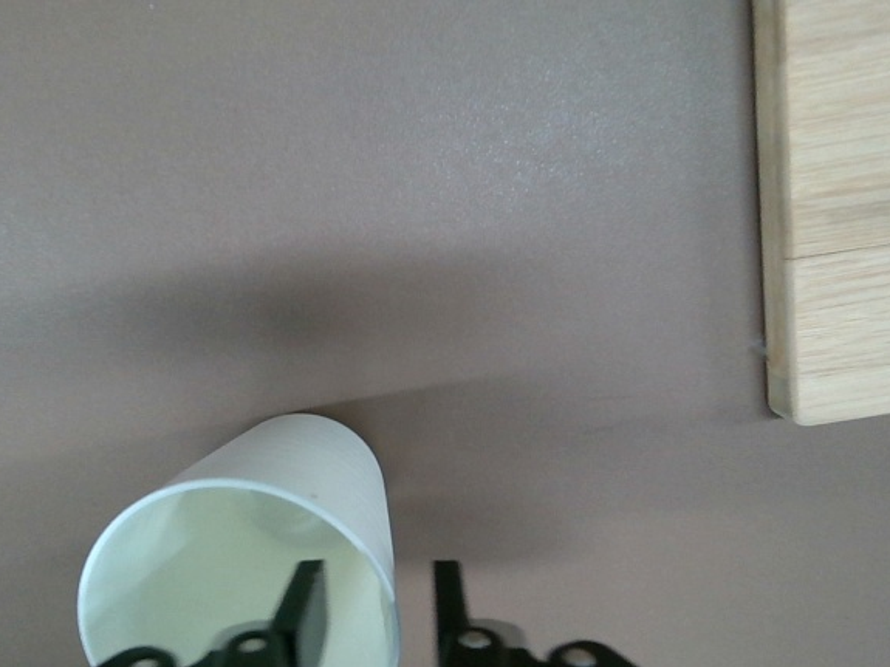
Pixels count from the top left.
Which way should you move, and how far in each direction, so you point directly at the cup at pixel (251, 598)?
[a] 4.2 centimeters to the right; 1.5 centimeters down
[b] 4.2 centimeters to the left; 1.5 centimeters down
[b] 4.2 centimeters to the left; 1.5 centimeters down
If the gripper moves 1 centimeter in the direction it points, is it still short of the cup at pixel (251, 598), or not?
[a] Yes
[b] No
[a] Yes
